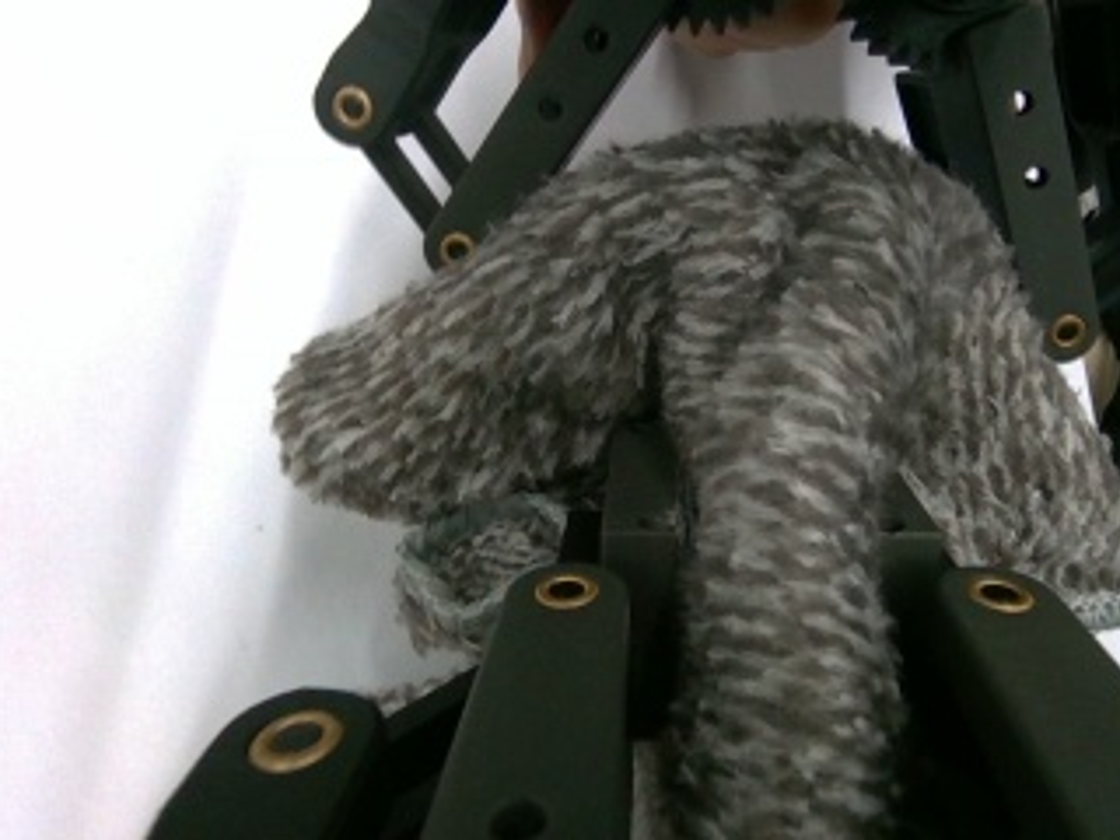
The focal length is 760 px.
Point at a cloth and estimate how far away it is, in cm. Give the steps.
Position in the image: (768, 509)
Opposite edges: (529, 202), (898, 687)
Apparent span = √((898 - 529)² + (687 - 202)²) = 609 px
Actual span ≈ 6.4 cm
Distance from the camera = focal length × actual span / apparent span = 760 × 6.4 / 609 = 8.0 cm
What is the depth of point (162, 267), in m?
0.154
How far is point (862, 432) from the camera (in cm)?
7.8
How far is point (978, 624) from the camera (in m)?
0.066
